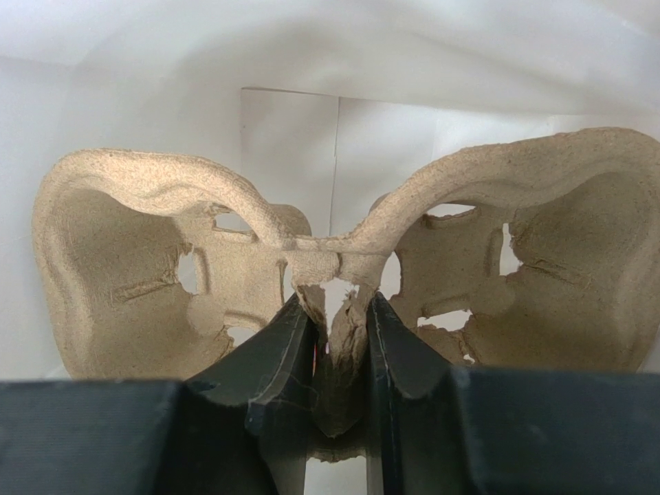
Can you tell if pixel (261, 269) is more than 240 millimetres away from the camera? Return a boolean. False
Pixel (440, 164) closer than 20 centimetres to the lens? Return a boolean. True
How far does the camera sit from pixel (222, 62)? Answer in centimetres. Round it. Looks like 31 centimetres.
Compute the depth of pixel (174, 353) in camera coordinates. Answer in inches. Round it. 7 inches or so.
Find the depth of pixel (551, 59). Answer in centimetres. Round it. Estimated at 27 centimetres.
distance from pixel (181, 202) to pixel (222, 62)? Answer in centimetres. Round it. Looks like 23 centimetres.
